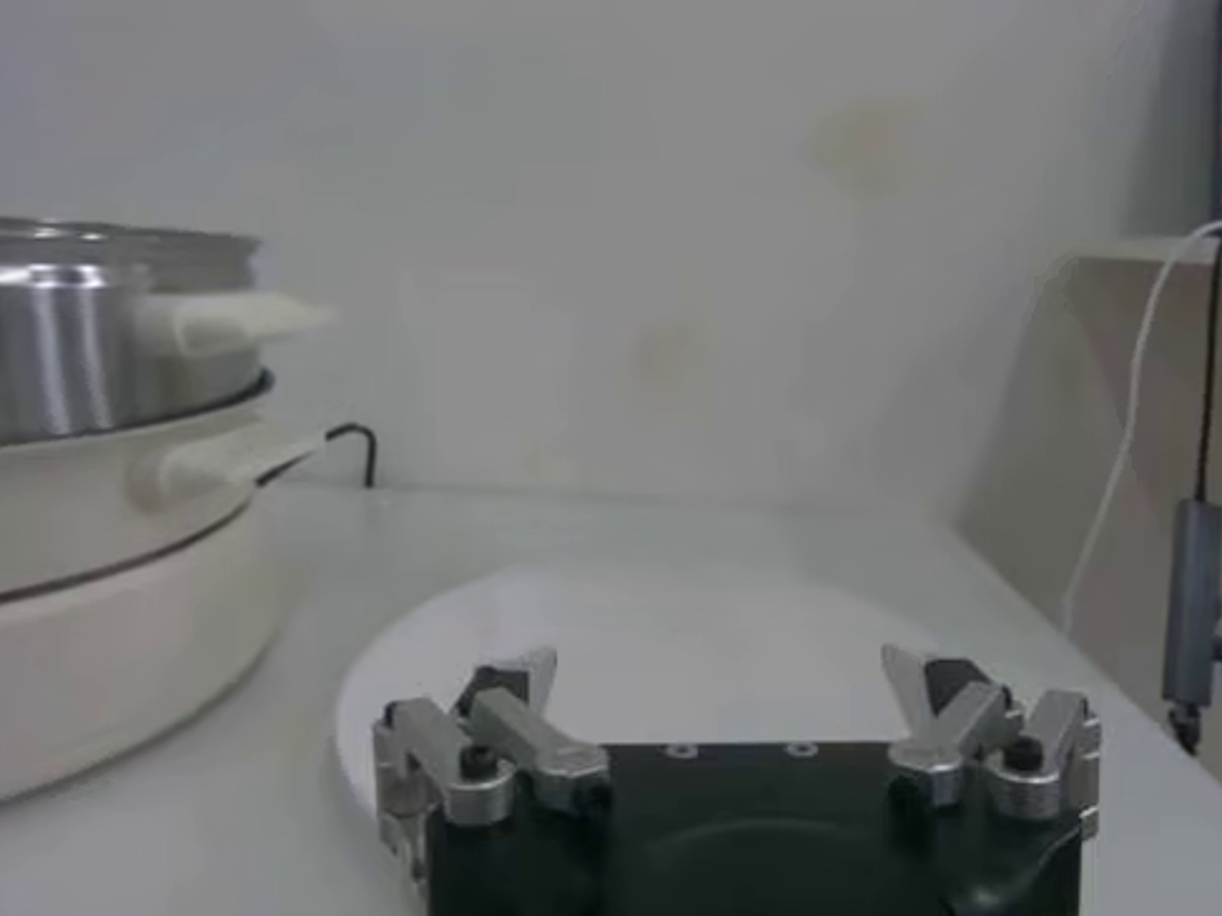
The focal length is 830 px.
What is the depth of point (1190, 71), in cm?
66.9
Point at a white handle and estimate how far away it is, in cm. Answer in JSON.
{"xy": [189, 324], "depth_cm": 32.7}
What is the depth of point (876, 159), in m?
0.679
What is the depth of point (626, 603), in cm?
50.7
